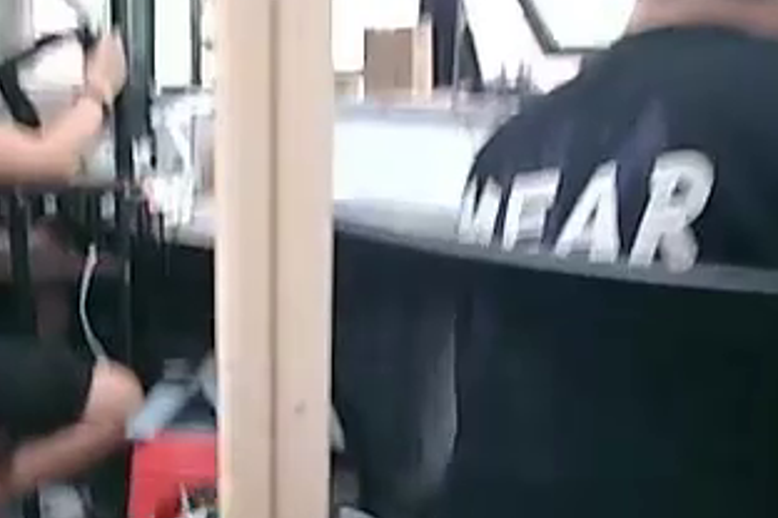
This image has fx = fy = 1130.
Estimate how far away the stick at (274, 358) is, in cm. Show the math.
Actual size ≈ 1.2 cm
Endpoints: (220, 358), (330, 358)
Size in pixels = 330 − 220 = 110 px
Depth = focal length × actual size ÷ size in pixels = 1130 × 1.2 ÷ 110 = 12.3 cm
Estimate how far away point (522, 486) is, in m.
0.691
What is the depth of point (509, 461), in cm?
69.6
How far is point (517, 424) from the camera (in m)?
0.686
